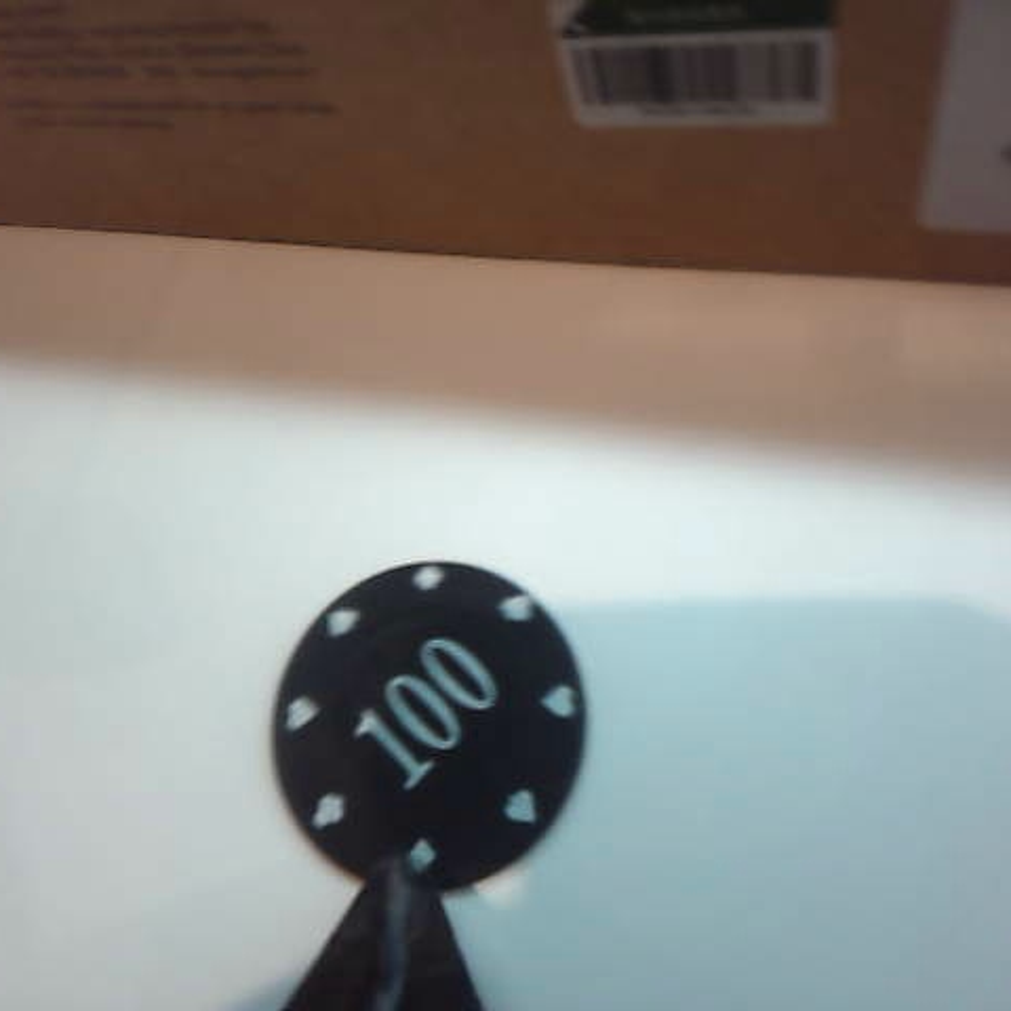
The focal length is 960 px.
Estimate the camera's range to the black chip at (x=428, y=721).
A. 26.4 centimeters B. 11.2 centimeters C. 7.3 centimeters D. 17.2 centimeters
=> B
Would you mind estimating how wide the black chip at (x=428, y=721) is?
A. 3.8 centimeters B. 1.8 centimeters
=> A
